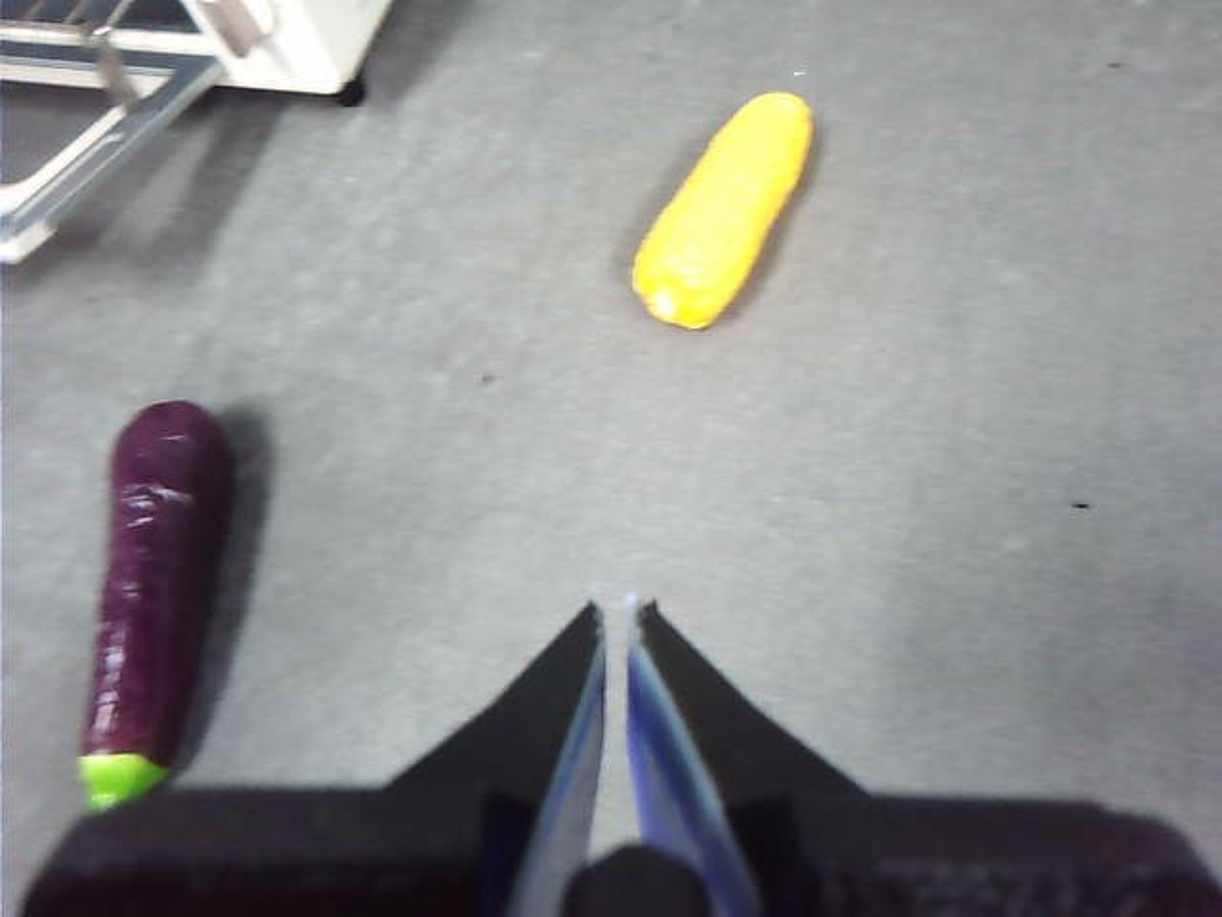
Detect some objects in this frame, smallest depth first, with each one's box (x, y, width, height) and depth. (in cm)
purple eggplant: [80, 401, 153, 407]; 33.4 cm
yellow corn cob: [632, 92, 181, 237]; 35.2 cm
white toaster oven: [0, 0, 391, 264]; 43.4 cm

